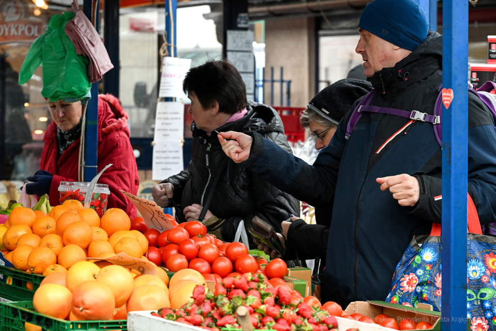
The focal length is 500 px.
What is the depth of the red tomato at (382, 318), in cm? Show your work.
Opposite edges: (374, 322), (388, 315)
Real size: about 5.6 cm
Apparent size = sqrt((388 - 374)^2 + (322 - 315)^2) = 16 px
Depth = focal length * real size / apparent size = 500 * 5.6 / 16 = 175.0 cm
